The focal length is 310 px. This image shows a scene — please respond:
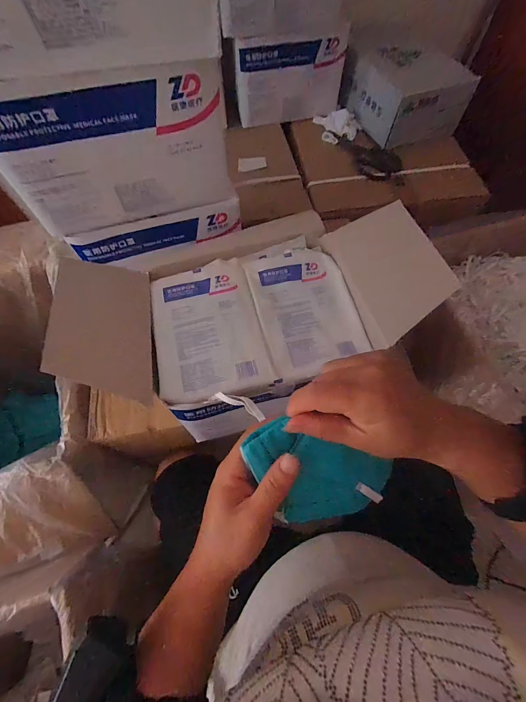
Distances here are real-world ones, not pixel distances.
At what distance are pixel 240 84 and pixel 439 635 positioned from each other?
1029 millimetres

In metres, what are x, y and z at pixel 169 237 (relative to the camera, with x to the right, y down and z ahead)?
(-0.149, -0.180, 0.490)

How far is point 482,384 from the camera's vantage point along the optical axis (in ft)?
1.775

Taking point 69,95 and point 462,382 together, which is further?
point 462,382

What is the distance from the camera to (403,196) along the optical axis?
2.462 ft

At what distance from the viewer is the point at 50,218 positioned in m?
0.399

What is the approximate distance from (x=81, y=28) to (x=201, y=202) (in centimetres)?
20.2

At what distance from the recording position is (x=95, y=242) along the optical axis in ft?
1.487

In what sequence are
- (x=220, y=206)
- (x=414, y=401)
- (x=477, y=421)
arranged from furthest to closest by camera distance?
1. (x=220, y=206)
2. (x=477, y=421)
3. (x=414, y=401)

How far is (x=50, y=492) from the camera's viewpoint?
47.7 centimetres

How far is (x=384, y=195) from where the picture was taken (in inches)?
30.27

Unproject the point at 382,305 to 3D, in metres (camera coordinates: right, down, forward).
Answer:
(0.150, -0.058, 0.388)

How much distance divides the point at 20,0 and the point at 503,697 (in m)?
0.557

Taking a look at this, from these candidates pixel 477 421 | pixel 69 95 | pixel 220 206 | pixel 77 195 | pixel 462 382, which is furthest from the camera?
pixel 462 382

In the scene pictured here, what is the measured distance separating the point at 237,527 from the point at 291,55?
98.0cm

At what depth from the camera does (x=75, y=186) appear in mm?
371

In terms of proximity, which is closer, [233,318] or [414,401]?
[414,401]

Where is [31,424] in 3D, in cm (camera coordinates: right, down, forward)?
(-72.0, 22.9, 95.9)

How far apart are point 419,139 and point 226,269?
691mm

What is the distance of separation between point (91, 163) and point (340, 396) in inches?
15.05

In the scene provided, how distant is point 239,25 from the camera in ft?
2.206

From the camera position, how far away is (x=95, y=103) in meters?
0.310

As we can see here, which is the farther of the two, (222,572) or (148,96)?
(148,96)
